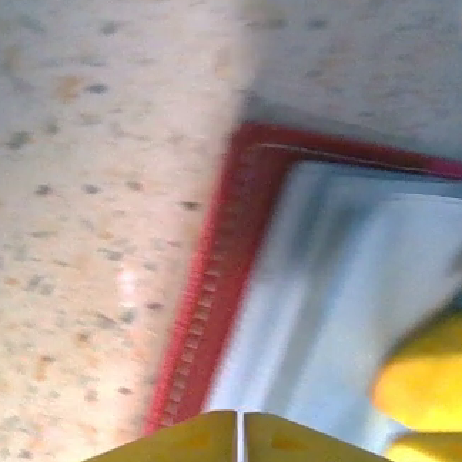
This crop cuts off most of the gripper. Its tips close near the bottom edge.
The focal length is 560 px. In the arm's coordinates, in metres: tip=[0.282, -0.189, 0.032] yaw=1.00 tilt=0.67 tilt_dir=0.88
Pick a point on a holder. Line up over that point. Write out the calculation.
Holder: pixel (345, 280)
Where the gripper would land: (184, 381)
Offset right in the image ~ 0.040 m
Offset up in the image ~ 0.009 m
Image right, in the arm's axes = (cos(yaw), sin(yaw)) = (cos(1.00), sin(1.00)) = (0.540, 0.841)
Image up, in the arm's axes = (-sin(yaw), cos(yaw)) = (-0.841, 0.540)
Move = offset right * image right + offset up * image up = 0.040 * (0.540, 0.841) + 0.009 * (-0.841, 0.540) = (0.014, 0.038) m
Target = tip + move = (0.282, -0.189) + (0.014, 0.038) = (0.296, -0.151) m
Distance to move = sqrt(0.014**2 + 0.038**2) = 0.040 m
Lined up before the move (within 0.02 m)? 0.040 >= 0.02, so no
